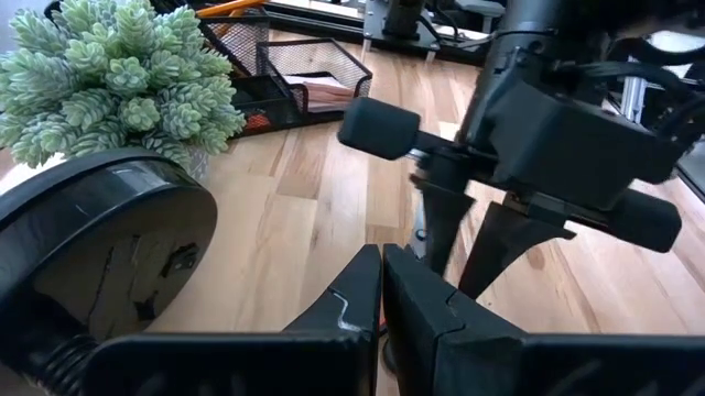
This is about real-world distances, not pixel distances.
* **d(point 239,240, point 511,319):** 0.215 m
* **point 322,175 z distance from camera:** 0.346 m
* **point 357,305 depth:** 0.067 m
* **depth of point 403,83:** 0.517 m
